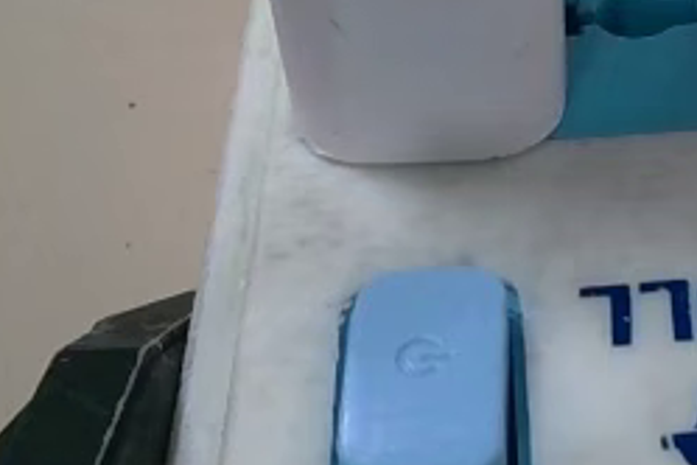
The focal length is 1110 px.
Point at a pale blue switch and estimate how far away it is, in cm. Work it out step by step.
Location: (424, 443)
Endpoints: (340, 392), (508, 392)
Apparent size = 508 - 340 = 168 px
Real size ≈ 1.1 cm
Depth = focal length · real size / apparent size = 1110 · 1.1 / 168 = 7.3 cm
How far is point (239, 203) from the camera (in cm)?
8.4
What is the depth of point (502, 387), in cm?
7.0
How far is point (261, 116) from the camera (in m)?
0.090
